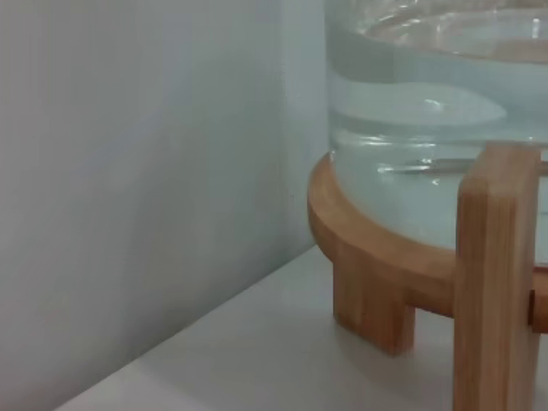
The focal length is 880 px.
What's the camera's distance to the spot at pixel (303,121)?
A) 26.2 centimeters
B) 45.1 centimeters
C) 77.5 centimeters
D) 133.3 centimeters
B)
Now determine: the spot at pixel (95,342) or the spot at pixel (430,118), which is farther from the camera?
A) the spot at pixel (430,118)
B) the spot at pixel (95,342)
B)
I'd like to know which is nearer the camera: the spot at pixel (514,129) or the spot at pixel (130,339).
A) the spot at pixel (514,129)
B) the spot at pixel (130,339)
A)
